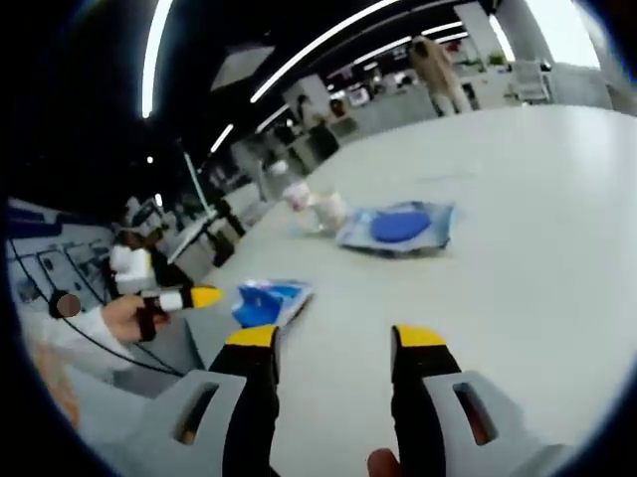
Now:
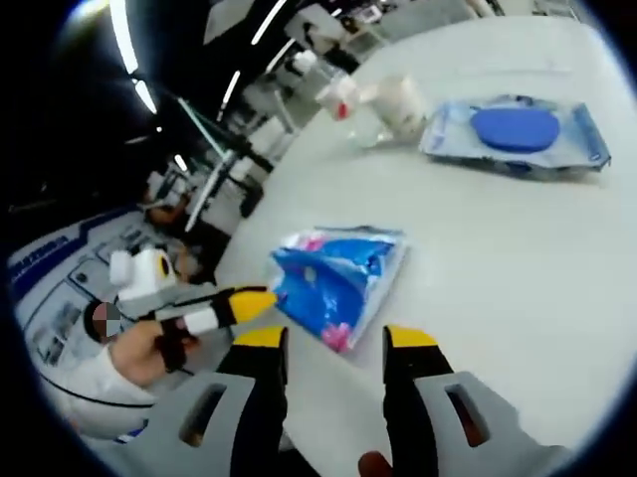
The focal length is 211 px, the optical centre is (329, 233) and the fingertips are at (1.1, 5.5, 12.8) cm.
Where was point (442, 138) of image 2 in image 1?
[349, 233]
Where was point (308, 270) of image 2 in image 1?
[257, 300]
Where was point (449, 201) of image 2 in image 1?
[342, 270]
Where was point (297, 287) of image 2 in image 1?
[249, 307]
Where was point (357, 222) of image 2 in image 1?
[291, 279]
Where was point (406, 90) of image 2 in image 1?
[333, 201]
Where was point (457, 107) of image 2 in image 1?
[368, 212]
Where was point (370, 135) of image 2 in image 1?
[312, 225]
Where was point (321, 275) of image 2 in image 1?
[265, 303]
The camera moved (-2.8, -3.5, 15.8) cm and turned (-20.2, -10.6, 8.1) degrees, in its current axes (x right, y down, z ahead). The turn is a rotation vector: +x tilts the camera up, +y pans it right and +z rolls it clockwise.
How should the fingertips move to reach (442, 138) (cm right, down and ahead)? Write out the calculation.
Same point in image 1: (349, 233)
Lens distortion: too large to triangulate
Depth ≈ 19.4 cm
Right of the camera ≈ 12.5 cm
Down from the camera ≈ -10.5 cm
From the fingertips = (right, down, depth) - fingertips = (12.5, -10.5, 19.4) - (1.1, 5.5, 12.8) = (11.4, -16.0, 6.6) cm
Is that point where the fingertips would close? no
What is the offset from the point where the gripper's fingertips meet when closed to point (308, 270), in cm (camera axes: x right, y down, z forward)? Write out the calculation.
Same point in image 1: (257, 300)
Lens distortion: too large to triangulate
Depth ≈ 20.2 cm
Right of the camera ≈ -2.1 cm
Down from the camera ≈ 3.7 cm
From the fingertips = (right, down, depth) - fingertips = (-2.1, 3.7, 20.2) - (1.1, 5.5, 12.8) = (-3.2, -1.8, 7.4) cm
Is that point where the fingertips would close? no
